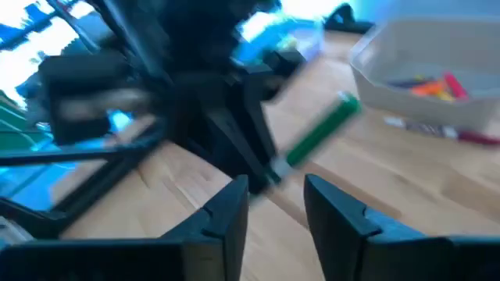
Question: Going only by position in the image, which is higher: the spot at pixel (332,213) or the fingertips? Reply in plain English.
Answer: In the image, the fingertips appear higher than the spot at pixel (332,213).

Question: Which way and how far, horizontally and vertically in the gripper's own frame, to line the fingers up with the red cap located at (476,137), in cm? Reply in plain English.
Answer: To center the red cap located at (476,137) on the tool axis, the gripper moves 27.1 centimetres right and 5.3 centimetres down.

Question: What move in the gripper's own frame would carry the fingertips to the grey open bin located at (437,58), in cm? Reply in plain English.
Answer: The end effector reaches the grey open bin located at (437,58) with its fingertips after moving 28.4 centimetres right, 3.7 centimetres up and 33.1 centimetres forward.

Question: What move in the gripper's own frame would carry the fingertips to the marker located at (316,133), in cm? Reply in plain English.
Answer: The end effector reaches the marker located at (316,133) with its fingertips after moving 1.8 centimetres right, 1.8 centimetres up and 1.4 centimetres forward.

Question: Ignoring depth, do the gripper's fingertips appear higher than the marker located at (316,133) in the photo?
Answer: No.

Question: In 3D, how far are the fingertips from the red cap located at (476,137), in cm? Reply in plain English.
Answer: The Euclidean distance from the gripper fingertips to the red cap located at (476,137) is 34.4 centimetres.

